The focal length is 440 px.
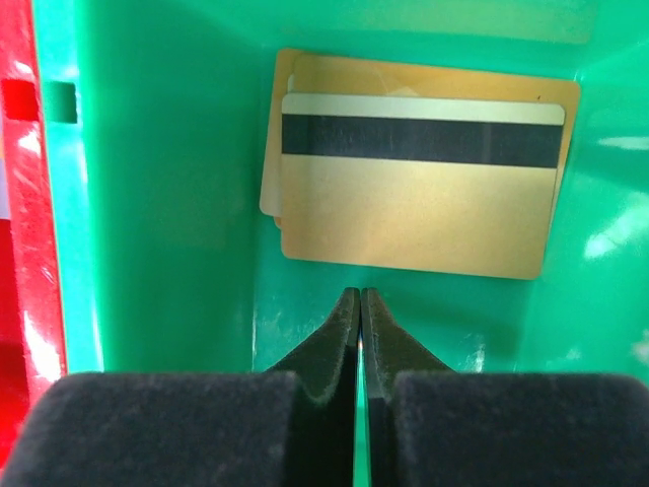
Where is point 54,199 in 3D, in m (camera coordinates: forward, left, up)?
(0.084, 0.049, 0.008)

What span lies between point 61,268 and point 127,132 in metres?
0.029

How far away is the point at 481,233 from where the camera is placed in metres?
0.134

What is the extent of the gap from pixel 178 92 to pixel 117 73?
1.9 centimetres

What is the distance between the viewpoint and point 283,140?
5.61 inches

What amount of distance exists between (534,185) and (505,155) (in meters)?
0.013

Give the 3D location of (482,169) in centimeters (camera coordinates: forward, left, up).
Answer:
(13.0, -4.8, 2.2)

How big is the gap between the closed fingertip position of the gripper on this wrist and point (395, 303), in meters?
0.013

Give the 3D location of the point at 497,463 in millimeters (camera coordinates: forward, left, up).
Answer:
(29, -12, -15)

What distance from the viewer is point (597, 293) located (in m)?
0.097

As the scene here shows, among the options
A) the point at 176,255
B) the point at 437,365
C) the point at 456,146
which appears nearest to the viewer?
the point at 437,365

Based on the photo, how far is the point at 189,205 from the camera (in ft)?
0.366

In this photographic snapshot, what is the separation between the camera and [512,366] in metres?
0.147

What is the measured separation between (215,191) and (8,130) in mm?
48

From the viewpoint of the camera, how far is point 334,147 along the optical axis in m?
0.139

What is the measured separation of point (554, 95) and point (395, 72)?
0.046m

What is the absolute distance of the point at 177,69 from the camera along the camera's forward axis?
99 millimetres

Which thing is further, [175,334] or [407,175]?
[407,175]

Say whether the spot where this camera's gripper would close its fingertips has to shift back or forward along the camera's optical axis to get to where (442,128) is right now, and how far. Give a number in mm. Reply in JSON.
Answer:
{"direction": "back", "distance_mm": 18}

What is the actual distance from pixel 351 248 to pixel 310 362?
6.6cm

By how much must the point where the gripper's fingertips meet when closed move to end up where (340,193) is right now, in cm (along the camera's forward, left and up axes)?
(-0.7, 0.7, 3.4)

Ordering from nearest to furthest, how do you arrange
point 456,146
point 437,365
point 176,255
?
point 437,365, point 176,255, point 456,146

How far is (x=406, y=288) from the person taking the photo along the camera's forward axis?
149 mm

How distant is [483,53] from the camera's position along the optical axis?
117 mm

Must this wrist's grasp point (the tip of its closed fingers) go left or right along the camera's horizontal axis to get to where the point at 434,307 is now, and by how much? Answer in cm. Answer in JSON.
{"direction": "right", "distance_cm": 2.6}

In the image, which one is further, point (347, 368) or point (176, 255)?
point (176, 255)

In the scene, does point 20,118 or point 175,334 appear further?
point 175,334
